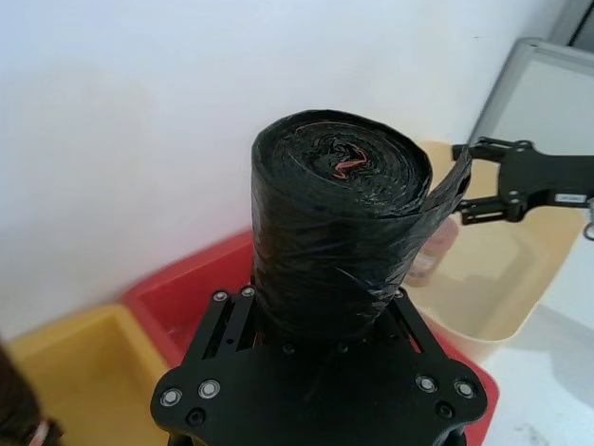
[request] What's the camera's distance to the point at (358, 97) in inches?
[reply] About 16.3 inches
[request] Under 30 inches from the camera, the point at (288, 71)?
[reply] Yes
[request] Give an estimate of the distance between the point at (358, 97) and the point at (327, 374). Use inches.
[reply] About 14.2 inches
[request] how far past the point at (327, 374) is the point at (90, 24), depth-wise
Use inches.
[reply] About 2.9 inches
